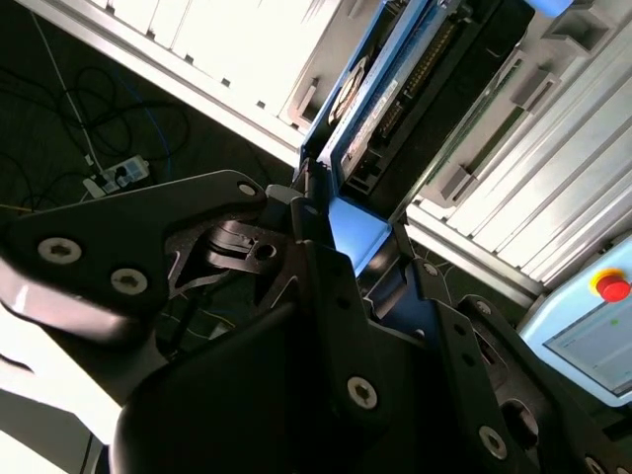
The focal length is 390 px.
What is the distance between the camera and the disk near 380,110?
13.2 cm

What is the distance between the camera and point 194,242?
9.6 cm

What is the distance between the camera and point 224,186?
10.5 cm

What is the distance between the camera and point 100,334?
6.4 cm

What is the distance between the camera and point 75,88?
115.9 cm

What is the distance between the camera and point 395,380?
8.0 cm

